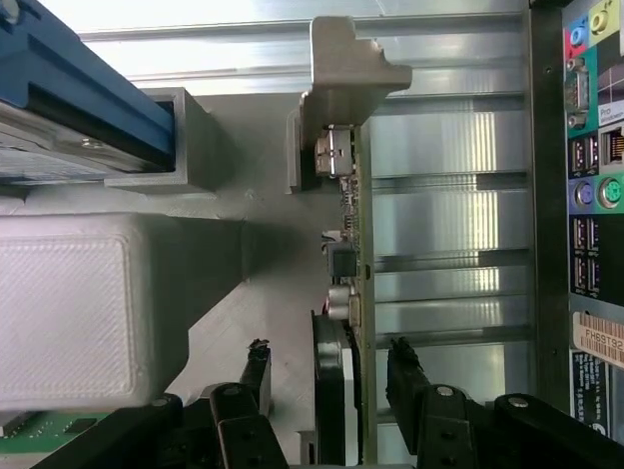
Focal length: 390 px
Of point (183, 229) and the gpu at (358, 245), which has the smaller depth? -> Point (183, 229)
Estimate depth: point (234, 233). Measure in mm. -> ~174mm
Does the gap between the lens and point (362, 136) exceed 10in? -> No
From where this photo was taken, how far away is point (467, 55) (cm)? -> ~19.8cm
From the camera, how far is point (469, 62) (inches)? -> ~7.8in
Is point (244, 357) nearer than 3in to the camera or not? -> No
